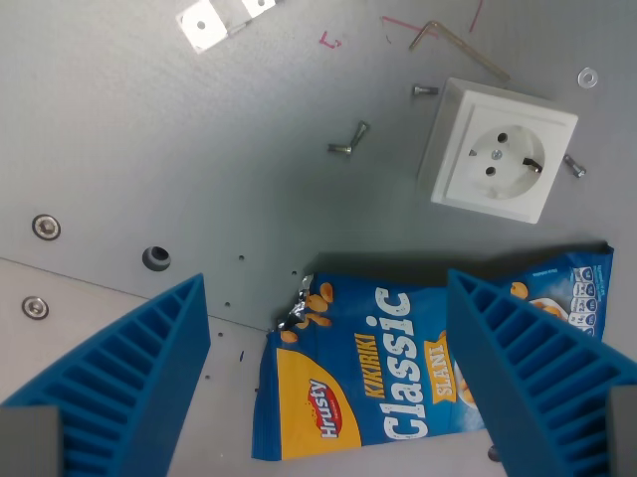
Q1. Depth to the blue snack bag at (383, 373), please. Report lengths in m.
A1. ~0.349m

Q2. At which pixel can you see the Allen key, and how far away, in m?
A2. (463, 48), 0.305m

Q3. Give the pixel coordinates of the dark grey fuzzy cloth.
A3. I can't see the dark grey fuzzy cloth here.

Q4. Find the table and give the pixel.
A4. (119, 149)

